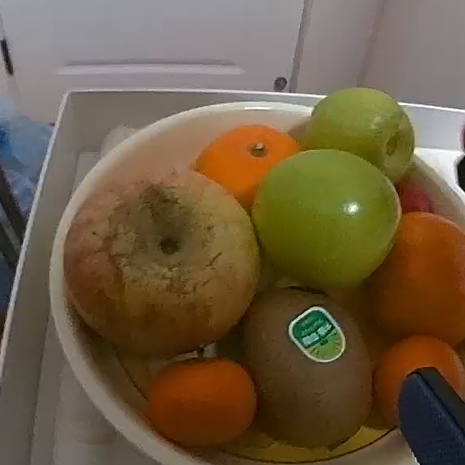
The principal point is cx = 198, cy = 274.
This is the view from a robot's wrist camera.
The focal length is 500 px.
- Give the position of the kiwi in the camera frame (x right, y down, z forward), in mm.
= (36, 39, 167)
